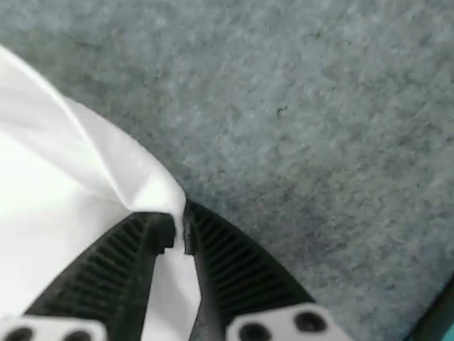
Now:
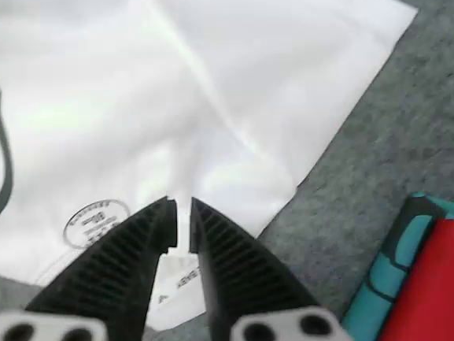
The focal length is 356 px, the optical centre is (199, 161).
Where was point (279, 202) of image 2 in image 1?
hidden
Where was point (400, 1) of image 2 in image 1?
out of view
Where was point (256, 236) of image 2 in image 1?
hidden
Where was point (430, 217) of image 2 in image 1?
out of view
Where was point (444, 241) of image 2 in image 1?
out of view
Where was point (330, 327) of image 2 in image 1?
on the gripper
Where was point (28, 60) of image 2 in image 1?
out of view
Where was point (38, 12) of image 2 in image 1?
out of view
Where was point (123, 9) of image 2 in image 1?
out of view
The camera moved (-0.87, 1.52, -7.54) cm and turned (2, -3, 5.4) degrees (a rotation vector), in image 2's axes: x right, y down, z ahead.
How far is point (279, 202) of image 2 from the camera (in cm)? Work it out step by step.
Same point in image 1: hidden, so can't triangulate
Estimated depth ≈ 20.2 cm
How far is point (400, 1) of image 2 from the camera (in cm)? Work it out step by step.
Same point in image 1: out of view, so can't triangulate
Estimated depth ≈ 17.3 cm
